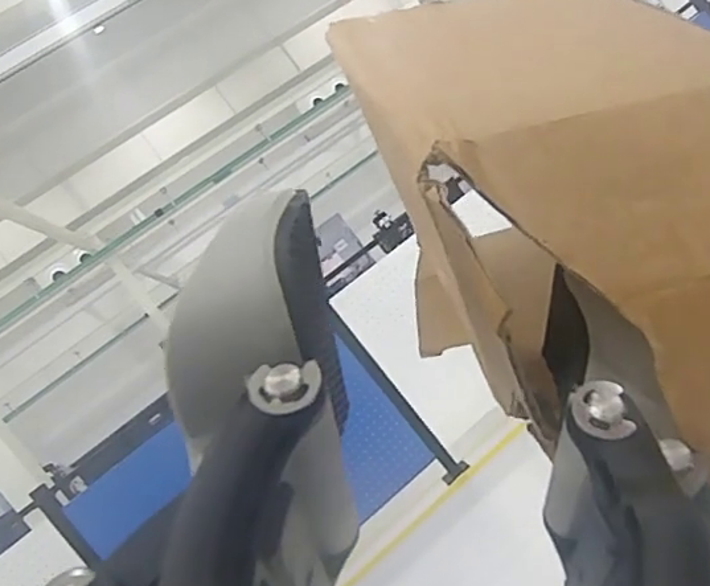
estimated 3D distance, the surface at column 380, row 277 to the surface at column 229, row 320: 3.14 m
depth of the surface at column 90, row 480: 3.08 m
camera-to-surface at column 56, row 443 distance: 5.78 m
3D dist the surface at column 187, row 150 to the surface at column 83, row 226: 1.20 m
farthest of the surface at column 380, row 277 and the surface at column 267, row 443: The surface at column 380, row 277
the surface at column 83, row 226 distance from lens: 6.33 m
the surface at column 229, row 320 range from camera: 0.11 m
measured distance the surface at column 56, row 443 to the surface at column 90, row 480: 3.05 m
